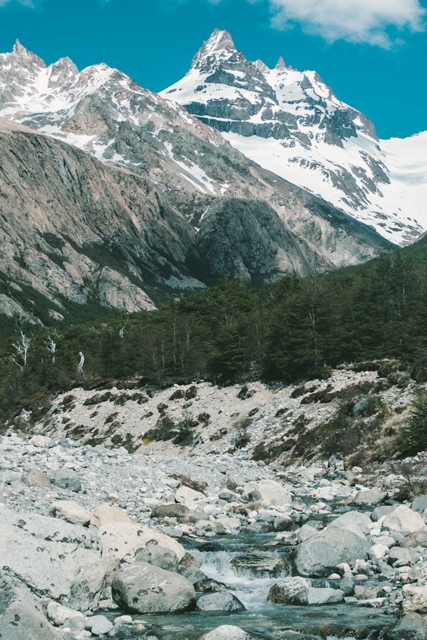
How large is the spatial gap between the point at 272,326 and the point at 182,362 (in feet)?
49.4

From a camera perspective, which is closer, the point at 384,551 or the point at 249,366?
the point at 384,551

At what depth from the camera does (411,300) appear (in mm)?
78410

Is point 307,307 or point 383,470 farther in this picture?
point 307,307

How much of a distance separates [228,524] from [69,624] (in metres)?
15.4

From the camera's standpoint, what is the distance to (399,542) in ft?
73.2

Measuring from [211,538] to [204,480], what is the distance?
546 inches

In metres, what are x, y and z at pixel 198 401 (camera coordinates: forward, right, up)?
(68.95, -1.40, -7.90)

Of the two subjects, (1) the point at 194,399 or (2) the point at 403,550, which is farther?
(1) the point at 194,399

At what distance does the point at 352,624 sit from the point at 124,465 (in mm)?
28906

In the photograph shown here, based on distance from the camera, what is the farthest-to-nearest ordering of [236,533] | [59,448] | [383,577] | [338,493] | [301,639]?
[59,448] > [338,493] > [236,533] > [383,577] > [301,639]

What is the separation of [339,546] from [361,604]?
3.77 m

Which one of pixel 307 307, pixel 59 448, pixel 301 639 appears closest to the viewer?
pixel 301 639

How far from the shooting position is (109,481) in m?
34.4

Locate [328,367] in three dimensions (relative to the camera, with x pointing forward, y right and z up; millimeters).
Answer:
(61761, 9858, -4135)

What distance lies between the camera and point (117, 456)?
48.6 metres

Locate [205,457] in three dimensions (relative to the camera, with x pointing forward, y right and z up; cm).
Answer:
(5352, -63, -1036)

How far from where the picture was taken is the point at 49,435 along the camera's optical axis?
75.3 m

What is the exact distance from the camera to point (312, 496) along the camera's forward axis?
37.4 meters

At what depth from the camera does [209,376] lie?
74501mm

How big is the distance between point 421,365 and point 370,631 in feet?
130

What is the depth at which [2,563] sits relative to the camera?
52.1 ft

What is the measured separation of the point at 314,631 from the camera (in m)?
14.8
